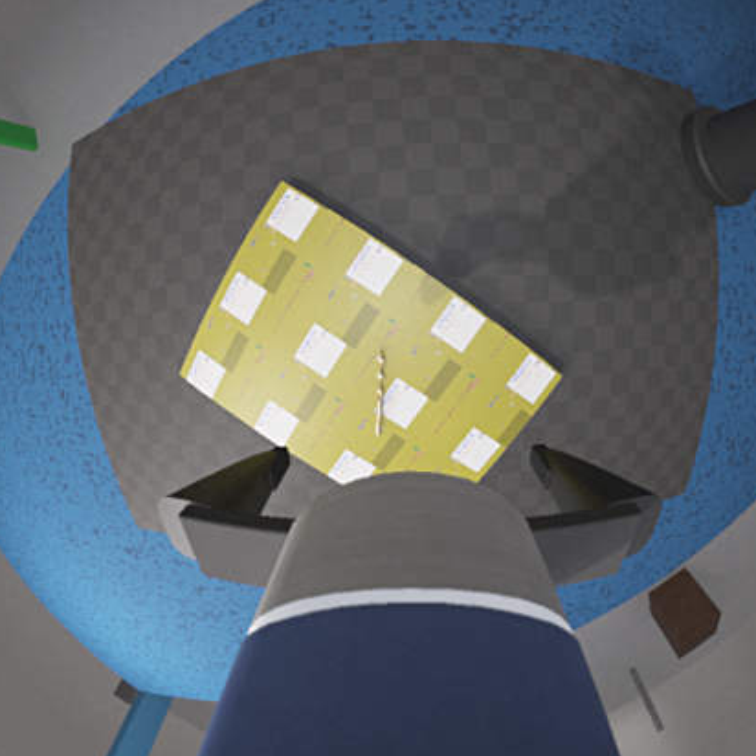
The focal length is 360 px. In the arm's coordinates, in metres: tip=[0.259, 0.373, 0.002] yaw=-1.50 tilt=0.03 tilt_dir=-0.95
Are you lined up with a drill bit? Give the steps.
Drill bit: pixel (380, 393)
Spot straight below the gripper: (406, 379)
Error right in the picture ≈ -0.017 m
Error up in the picture ≈ -0.008 m
Picture right, in the arm's axes = (cos(yaw), sin(yaw)) = (cos(-1.50), sin(-1.50)) = (0.071, -0.997)
Picture up, in the arm's axes = (-sin(yaw), cos(yaw)) = (0.997, 0.071)
Move = error right × picture right + error up × picture up = -0.017 × (0.071, -0.997) + (-0.008) × (0.997, 0.071) = (-0.009, 0.016) m
Target = tip + move = (0.259, 0.373) + (-0.009, 0.016) = (0.250, 0.389) m
Length of the move = √((-0.009)² + 0.016²) = 0.018 m
Lined up (within 0.02 m)? 0.018 < 0.02, so yes
